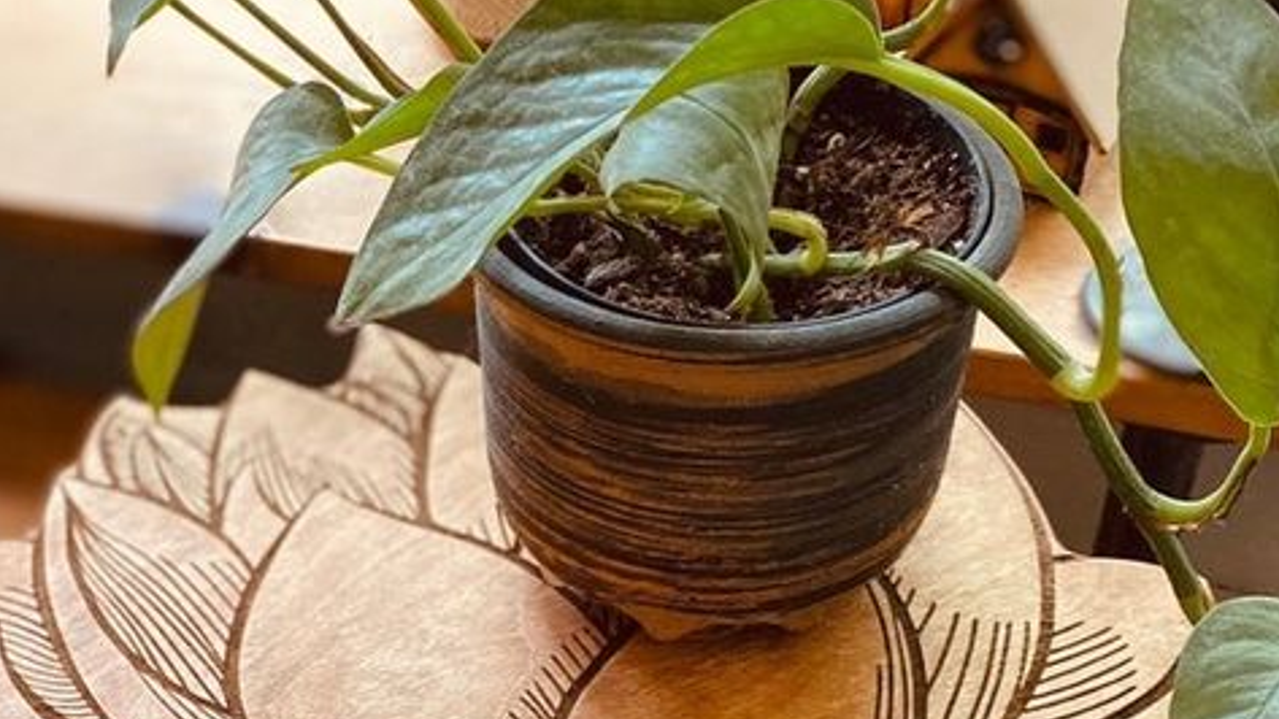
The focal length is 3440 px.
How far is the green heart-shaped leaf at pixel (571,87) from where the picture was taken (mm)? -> 762 mm
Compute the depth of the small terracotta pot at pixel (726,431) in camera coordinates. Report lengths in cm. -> 85.2 cm
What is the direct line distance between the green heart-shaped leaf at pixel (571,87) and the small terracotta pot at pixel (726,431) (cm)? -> 12.2 cm
